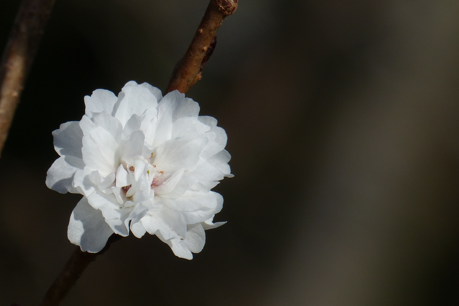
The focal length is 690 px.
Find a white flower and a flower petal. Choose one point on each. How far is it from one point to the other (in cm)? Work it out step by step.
White flower: at (141, 168), depth ≈ 12.7 cm
Flower petal: at (88, 228), depth ≈ 12.2 cm
Offset across the image ≈ 1.4 cm
Depth offset = 12.7 - 12.2 = 0.5 cm
Straight-line distance = sqrt(offset across the image^2 + depth offset^2) = sqrt(1.4^2 + 0.5^2) = 1.5 cm
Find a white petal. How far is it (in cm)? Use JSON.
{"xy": [194, 202], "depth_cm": 12.7}
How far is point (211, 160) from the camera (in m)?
0.133
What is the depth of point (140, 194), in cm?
12.3
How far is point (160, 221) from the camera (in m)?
0.125
